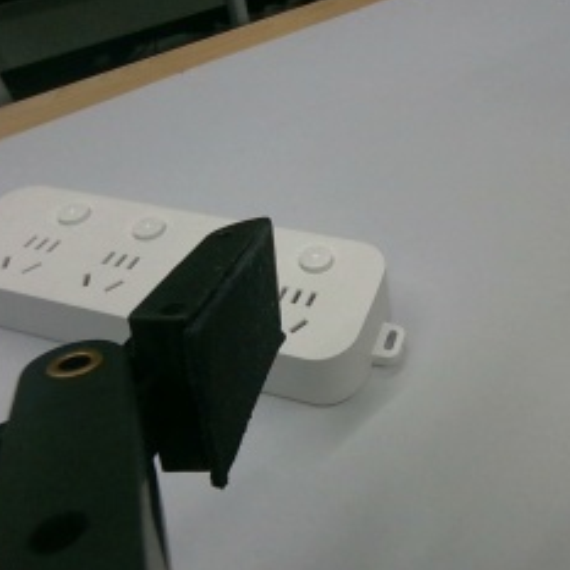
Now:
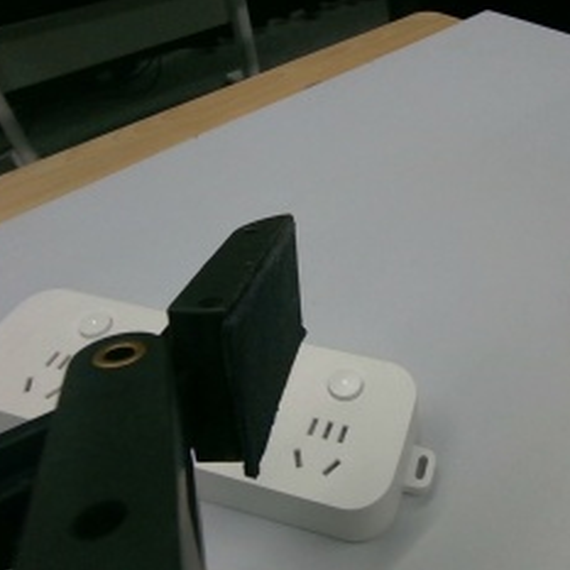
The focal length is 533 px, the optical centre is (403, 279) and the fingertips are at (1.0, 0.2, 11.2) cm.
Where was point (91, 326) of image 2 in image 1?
[70, 215]
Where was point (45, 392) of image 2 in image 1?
[22, 268]
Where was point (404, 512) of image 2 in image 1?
[372, 380]
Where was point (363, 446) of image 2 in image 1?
[330, 309]
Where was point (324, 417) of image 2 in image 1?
[293, 285]
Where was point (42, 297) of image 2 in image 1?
[20, 193]
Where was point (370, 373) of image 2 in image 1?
[340, 249]
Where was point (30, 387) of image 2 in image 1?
[8, 264]
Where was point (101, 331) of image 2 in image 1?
[79, 219]
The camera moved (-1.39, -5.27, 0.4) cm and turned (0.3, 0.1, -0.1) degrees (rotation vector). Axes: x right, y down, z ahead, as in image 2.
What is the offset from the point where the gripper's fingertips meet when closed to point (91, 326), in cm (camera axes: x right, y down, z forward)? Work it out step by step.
Same point in image 1: (70, 215)
Lens distortion: small
Without the rotation = (70, 215) rotated by (-0.3, -0.1, 0.1) degrees = (69, 217)
Disparity in y = 217 - 326 = -109 px
Pixels from centre = 217 - 279 = -62 px
Depth = (focal length · move down - pixels from centre · move ahead) / disparity = (533 · (-5.27) - (-62) · 0.4) / (-109) = (-2808.91 - (-24.8)) / (-109) = -2784.11 / (-109) = 25.5 cm
Right of the camera = (x - centre x) · depth / focal length = (91 - 403) · 25.5 / 533 = -14.9 cm
Down from the camera = (y - centre y) · depth / focal length = (326 - 279) · 25.5 / 533 = 2.2 cm
Offset = (right, down, depth) - fingertips = (-14.9, 2.2, 25.5) - (1.0, 0.2, 11.2) = (-15.9, 2.0, 14.3) cm
If I closed now, would that point be between the fingertips? no
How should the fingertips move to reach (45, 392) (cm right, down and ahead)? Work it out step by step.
Same point in image 1: (22, 268)
Lens distortion: small
Without the rotation = (22, 268) rotated by (-0.3, -0.1, 0.1) degrees = (21, 270)
Disparity in y = 270 - 392 = -122 px
Pixels from centre = 270 - 279 = -9 px
Depth = (focal length · move down - pixels from centre · move ahead) / disparity = (533 · (-5.27) - (-9) · 0.4) / (-122) = (-2808.91 - (-3.6)) / (-122) = -2805.31 / (-122) = 23.0 cm
Right of the camera ≈ -15.7 cm
Down from the camera ≈ 4.9 cm
Offset = (right, down, depth) - fingertips = (-15.7, 4.9, 23.0) - (1.0, 0.2, 11.2) = (-16.7, 4.7, 11.8) cm
If I closed now, would that point be between the fingertips? no
